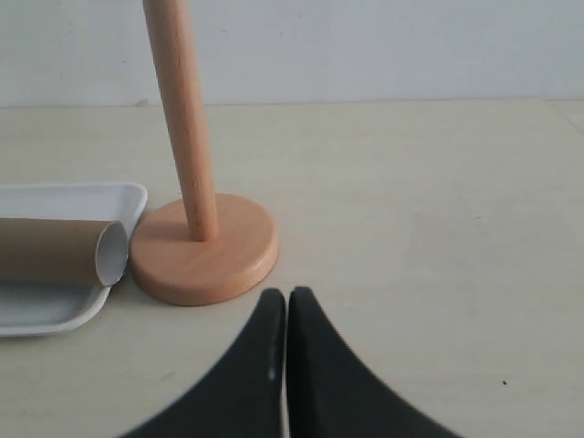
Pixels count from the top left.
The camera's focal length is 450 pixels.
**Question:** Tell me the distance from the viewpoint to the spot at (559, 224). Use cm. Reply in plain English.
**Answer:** The spot at (559, 224) is at a depth of 42 cm.

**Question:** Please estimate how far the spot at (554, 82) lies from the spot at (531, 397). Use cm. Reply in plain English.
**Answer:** The 3D distance between the spot at (554, 82) and the spot at (531, 397) comes to 52 cm.

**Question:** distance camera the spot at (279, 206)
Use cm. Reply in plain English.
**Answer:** Along the camera's viewing axis, the spot at (279, 206) is 46 cm out.

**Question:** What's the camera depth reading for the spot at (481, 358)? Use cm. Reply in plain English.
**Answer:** The depth of the spot at (481, 358) is 31 cm.

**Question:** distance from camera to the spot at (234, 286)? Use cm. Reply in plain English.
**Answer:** The spot at (234, 286) sits 35 cm from the camera.

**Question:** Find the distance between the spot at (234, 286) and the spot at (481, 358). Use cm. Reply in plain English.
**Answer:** The estimated distance from the spot at (481, 358) to the spot at (234, 286) is 18 cm.

